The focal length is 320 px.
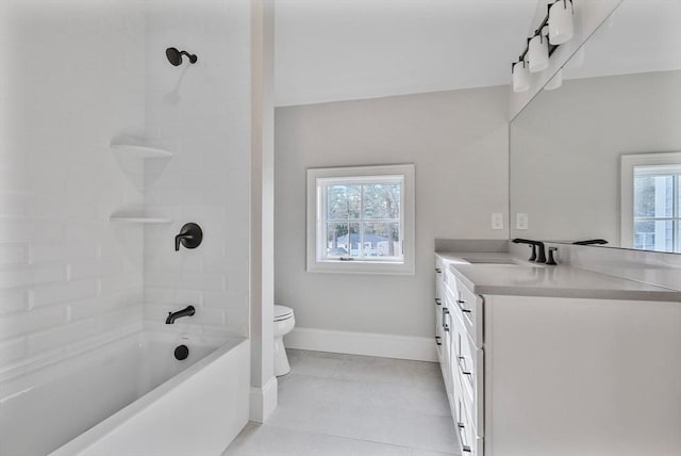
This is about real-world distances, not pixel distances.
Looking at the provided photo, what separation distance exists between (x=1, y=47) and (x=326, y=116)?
2.09m

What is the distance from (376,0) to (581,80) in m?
1.15

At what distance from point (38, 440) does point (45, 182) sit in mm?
1041

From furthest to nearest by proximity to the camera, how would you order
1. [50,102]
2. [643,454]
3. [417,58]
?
[417,58]
[50,102]
[643,454]

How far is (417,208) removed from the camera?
2.71m

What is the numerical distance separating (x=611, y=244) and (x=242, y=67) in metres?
1.99

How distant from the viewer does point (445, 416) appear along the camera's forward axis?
6.02 feet

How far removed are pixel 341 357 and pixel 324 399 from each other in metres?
0.70

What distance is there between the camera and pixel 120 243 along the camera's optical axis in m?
1.76

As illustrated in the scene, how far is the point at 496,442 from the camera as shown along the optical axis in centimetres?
100

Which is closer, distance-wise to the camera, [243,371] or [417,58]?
[243,371]

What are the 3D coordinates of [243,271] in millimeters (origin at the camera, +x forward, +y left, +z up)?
(1766, 542, -240)

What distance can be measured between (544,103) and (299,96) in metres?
1.92

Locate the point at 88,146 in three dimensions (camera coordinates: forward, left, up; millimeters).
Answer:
(1578, 1253, 405)

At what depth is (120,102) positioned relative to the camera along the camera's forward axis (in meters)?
1.75

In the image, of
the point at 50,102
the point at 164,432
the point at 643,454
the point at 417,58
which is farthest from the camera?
the point at 417,58

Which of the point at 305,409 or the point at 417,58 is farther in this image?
the point at 417,58

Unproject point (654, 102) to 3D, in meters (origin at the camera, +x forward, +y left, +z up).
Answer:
(1.09, -1.09, 0.43)

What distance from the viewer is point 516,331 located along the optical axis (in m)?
1.00

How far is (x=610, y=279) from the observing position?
46.1 inches

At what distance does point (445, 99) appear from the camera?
8.77 feet

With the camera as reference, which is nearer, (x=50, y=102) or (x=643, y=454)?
(x=643, y=454)

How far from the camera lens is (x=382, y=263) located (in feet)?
9.09
